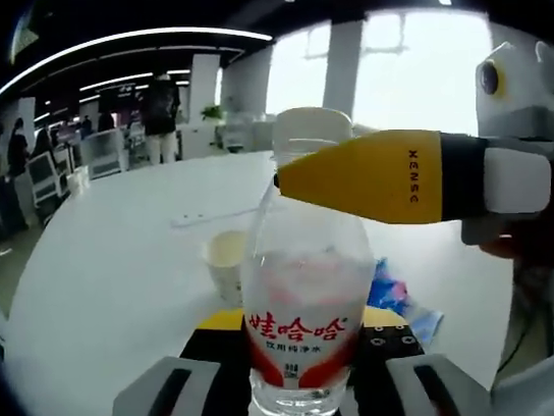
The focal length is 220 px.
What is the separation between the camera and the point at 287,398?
7.4 cm

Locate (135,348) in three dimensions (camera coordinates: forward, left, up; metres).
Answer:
(0.173, 0.171, -0.159)

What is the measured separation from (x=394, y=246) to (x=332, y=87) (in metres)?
3.039

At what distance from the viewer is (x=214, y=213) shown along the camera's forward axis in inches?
19.01

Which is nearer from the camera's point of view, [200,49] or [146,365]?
[146,365]

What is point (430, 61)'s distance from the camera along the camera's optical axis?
59.69 inches

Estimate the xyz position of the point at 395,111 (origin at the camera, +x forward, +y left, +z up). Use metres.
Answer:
(2.101, -1.372, 1.165)

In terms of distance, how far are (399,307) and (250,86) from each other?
17.869ft

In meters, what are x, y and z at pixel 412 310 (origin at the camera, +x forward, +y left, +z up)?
(0.231, -0.186, -0.141)

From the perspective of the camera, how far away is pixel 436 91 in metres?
1.603

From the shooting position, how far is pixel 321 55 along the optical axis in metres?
2.839

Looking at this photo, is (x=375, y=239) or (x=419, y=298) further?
(x=375, y=239)

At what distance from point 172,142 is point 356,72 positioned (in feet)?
8.298

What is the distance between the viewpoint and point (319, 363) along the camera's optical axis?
0.222ft

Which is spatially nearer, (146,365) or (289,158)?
(289,158)

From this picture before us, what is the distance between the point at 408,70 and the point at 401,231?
2441 mm

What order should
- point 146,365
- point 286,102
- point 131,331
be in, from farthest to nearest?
point 286,102 > point 131,331 > point 146,365

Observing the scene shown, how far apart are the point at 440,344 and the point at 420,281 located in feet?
0.425

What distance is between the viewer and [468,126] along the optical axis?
1.419 metres

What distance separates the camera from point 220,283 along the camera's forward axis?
231mm

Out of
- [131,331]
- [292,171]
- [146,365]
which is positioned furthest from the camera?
[131,331]

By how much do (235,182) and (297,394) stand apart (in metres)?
0.646

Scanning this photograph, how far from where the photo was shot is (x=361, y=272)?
70 mm
